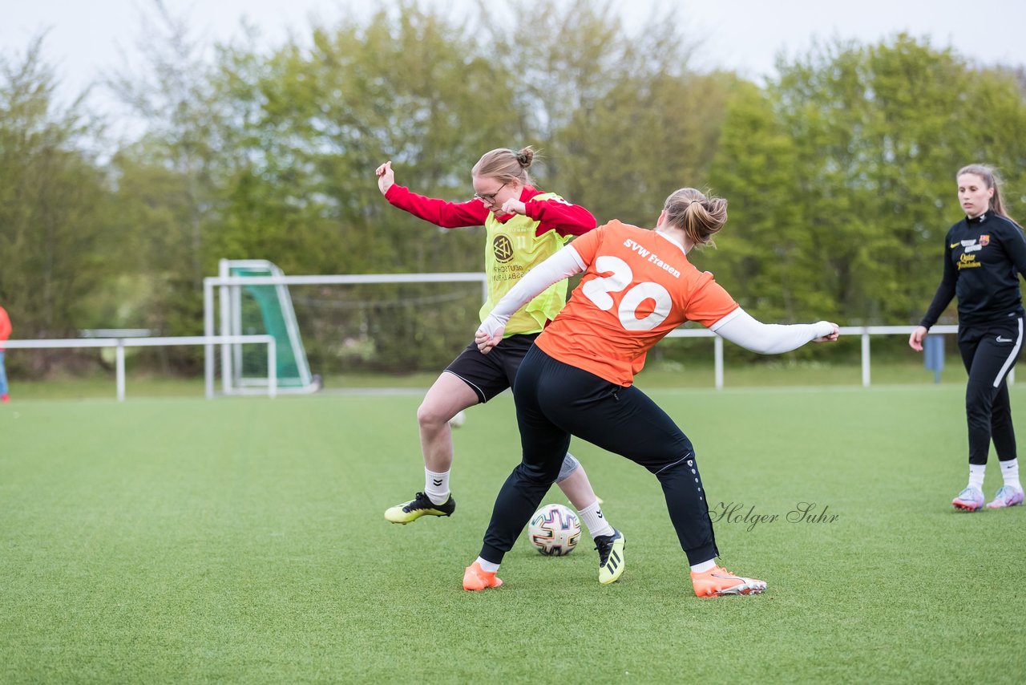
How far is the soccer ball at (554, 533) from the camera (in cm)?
991.4
